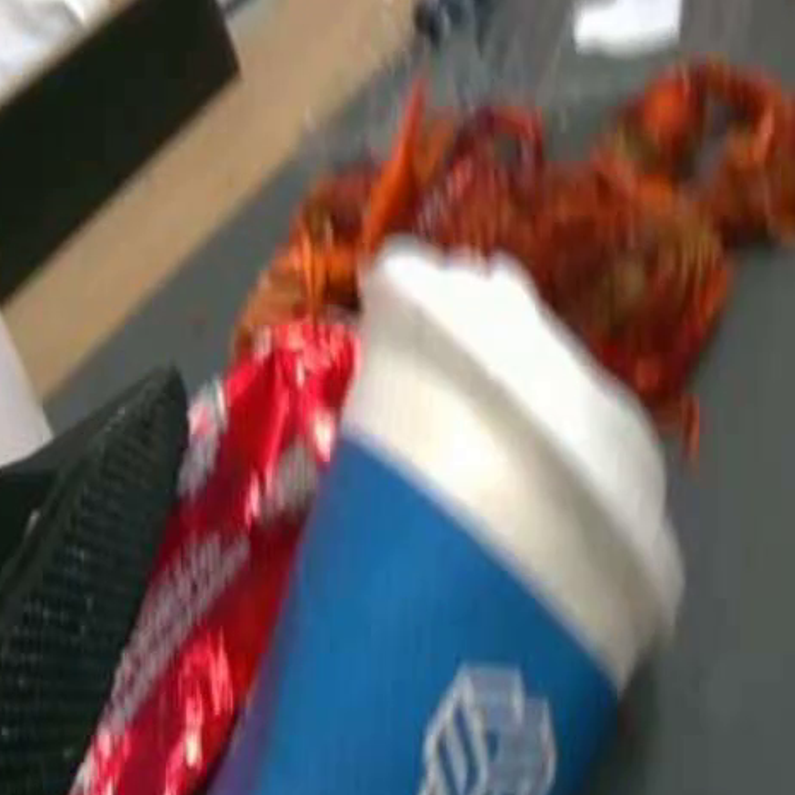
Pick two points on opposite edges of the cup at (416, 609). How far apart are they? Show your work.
True span ≈ 6.5 cm
Edge pixels: (294, 567), (626, 682)
Span in the image = sqrt((626 - 294)^2 + (682 - 567)^2) = 351 px
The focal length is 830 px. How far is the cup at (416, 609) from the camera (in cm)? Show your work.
Depth = focal length * true span / span in the image = 830 * 6.5 / 351 = 15.4 cm
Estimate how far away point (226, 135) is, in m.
0.534
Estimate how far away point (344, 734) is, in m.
0.141
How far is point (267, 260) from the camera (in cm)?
39.5
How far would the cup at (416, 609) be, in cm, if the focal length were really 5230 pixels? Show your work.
Depth = focal length * true span / span in the image = 5230 * 6.5 / 351 = 96.9 cm
